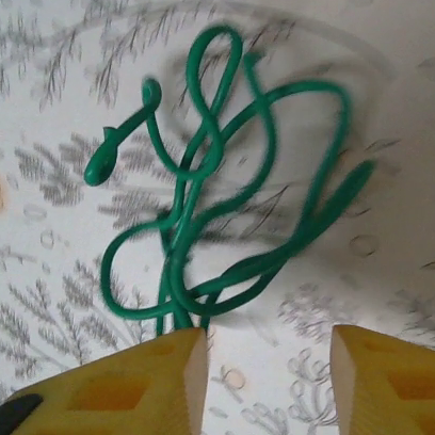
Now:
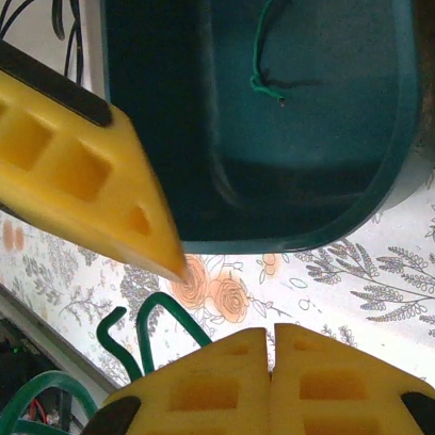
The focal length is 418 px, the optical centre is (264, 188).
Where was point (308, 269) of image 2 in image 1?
[43, 191]
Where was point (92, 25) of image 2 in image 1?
out of view
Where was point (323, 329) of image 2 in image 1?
[76, 268]
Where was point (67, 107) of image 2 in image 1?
moved
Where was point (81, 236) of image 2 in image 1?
moved
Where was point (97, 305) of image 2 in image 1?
out of view
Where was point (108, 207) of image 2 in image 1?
out of view
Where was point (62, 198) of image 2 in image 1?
out of view
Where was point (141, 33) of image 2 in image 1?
out of view
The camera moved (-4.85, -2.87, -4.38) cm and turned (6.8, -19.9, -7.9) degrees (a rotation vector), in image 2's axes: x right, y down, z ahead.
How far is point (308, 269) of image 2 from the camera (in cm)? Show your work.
In image 1: (43, 191)
Lens distortion: small
With the camera's turn undone = (43, 191) rotated by (-6.8, 19.9, 7.9) degrees = (203, 220)
Shift in x = 203 - 308 = -105 px
Pixels from centre = 203 - 264 = -61 px
Depth = (focal length * move right - pixels from centre * move ahead) / shift = (418 * (-4.85) - (-61) * (-4.38)) / (-105) = (-2027.3 - 267.18) / (-105) = -2294.48 / (-105) = 21.9 cm
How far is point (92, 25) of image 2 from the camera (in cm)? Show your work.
In image 1: out of view, so can't triangulate
Depth ~ 23.0 cm
